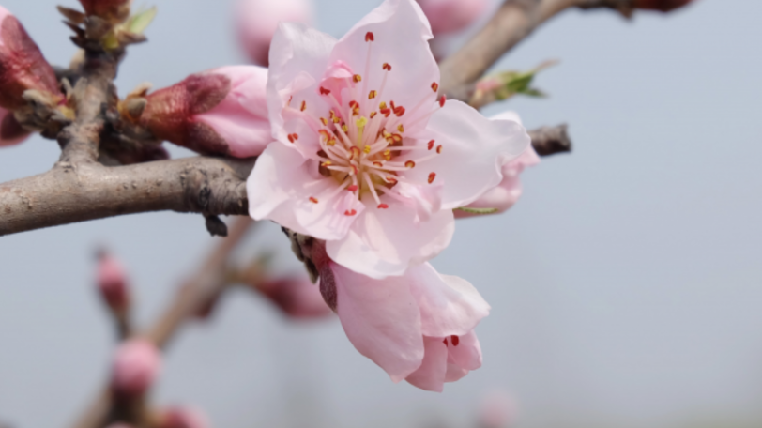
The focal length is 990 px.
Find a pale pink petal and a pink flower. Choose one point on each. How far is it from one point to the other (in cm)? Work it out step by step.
Pale pink petal: pixel (391, 240), depth ≈ 10.5 cm
Pink flower: pixel (373, 141), depth ≈ 12.0 cm
Offset across the image ≈ 1.1 cm
Depth offset = 12.0 - 10.5 = 1.5 cm
Total distance = √(offset across the image² + depth offset²) = √(1.1² + 1.5²) = 1.9 cm
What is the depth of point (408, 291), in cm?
10.2
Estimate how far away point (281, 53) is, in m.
0.106
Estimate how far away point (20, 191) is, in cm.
10.3
